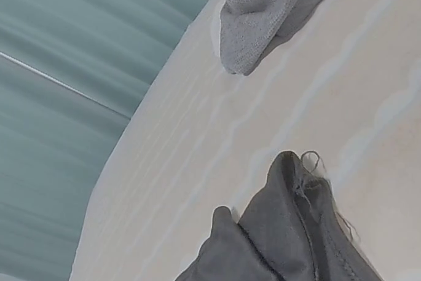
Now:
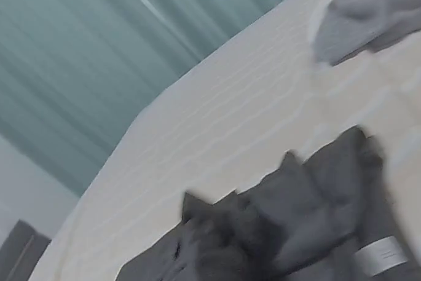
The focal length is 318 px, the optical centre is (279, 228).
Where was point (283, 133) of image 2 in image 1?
[217, 175]
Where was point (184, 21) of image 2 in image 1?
[102, 86]
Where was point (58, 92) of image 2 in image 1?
[9, 199]
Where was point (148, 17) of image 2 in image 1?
[66, 95]
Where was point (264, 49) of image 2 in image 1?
[180, 85]
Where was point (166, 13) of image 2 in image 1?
[82, 85]
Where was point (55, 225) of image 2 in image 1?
out of view
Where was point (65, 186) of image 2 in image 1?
out of view
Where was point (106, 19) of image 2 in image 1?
[27, 113]
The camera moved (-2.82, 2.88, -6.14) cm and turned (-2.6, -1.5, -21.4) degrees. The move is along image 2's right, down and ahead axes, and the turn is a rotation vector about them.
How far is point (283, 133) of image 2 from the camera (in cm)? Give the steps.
In image 1: (217, 175)
Lens distortion: small
Corrected for the turn = (217, 175) rotated by (2.6, 1.5, 21.4) degrees = (251, 143)
Parallax in x = 251 - 283 = -32 px
Pixels from centre = 251 - 279 = -28 px
Depth = (focal length * move right - pixels from centre * move ahead) / parallax = (318 * (-2.82) - (-28) * (-6.14)) / (-32) = (-896.76 - 171.92) / (-32) = -1068.68 / (-32) = 33.4 cm
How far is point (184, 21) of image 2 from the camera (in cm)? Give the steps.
In image 1: (102, 86)
Lens distortion: too large to triangulate
Depth ≈ 140.1 cm
